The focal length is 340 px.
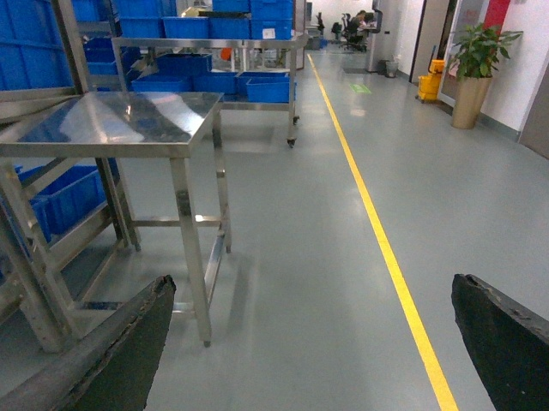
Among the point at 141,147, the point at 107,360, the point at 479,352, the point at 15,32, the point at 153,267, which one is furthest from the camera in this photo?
the point at 153,267

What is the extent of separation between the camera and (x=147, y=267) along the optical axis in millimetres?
1625

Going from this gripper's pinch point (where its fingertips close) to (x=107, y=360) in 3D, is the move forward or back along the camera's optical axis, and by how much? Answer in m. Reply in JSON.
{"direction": "back", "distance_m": 0.035}

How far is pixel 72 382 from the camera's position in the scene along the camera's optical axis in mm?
61

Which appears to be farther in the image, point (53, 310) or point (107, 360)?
point (53, 310)

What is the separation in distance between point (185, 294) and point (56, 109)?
0.842 m

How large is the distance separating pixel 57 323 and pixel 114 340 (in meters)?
1.366

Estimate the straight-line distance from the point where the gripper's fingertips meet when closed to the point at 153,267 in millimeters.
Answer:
1659

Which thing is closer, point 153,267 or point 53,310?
point 53,310

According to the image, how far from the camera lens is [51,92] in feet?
4.044

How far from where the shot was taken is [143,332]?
7.9 cm

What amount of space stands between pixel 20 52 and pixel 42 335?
94.2 centimetres

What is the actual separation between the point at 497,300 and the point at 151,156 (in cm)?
87.3

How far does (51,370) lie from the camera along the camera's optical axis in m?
0.062

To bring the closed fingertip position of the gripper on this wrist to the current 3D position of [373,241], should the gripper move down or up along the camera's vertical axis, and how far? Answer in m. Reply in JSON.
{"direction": "down", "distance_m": 0.131}

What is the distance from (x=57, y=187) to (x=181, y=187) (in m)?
0.890

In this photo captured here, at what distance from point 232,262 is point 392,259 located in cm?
78.5

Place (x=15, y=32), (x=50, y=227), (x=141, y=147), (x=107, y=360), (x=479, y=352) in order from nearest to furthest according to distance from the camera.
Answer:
(x=107, y=360) → (x=479, y=352) → (x=141, y=147) → (x=15, y=32) → (x=50, y=227)

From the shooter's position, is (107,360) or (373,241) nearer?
(107,360)

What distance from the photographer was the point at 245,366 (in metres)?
1.183

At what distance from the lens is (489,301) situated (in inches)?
3.42

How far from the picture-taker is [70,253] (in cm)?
136.9

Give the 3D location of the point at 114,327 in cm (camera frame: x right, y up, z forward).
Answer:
(-3.6, -2.5, 7.5)

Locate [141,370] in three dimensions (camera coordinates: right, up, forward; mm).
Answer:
(-33, -37, 80)

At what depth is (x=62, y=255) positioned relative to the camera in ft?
4.319

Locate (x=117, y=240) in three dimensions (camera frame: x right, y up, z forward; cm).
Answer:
(-80.2, -13.3, 168.6)

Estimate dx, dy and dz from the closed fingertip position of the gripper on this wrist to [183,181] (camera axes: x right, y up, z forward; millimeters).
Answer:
(-263, 104, 796)
